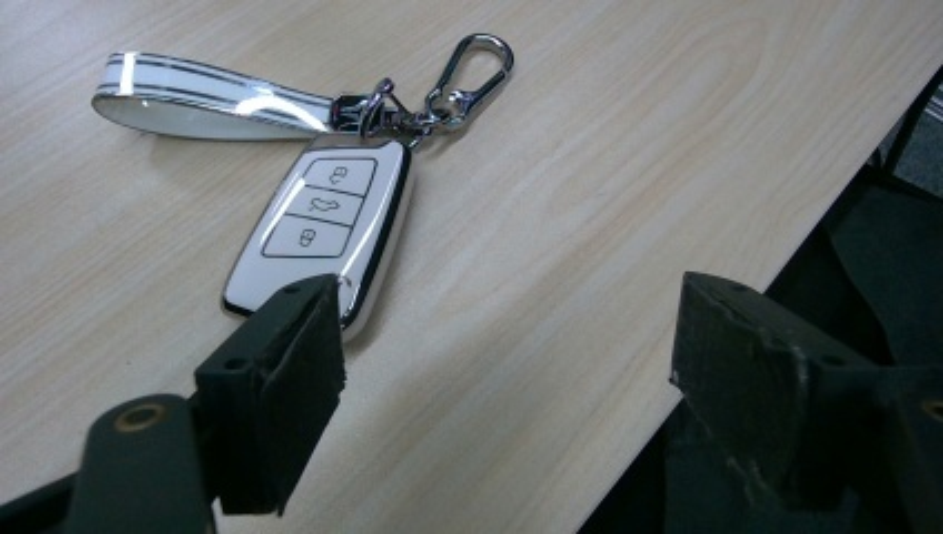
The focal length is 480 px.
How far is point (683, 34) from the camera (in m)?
0.187
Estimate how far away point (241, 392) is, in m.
0.064
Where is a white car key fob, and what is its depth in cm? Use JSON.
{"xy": [325, 232], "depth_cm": 13.2}
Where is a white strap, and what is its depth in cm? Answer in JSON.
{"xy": [165, 94], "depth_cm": 14.4}
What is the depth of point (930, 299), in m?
0.246
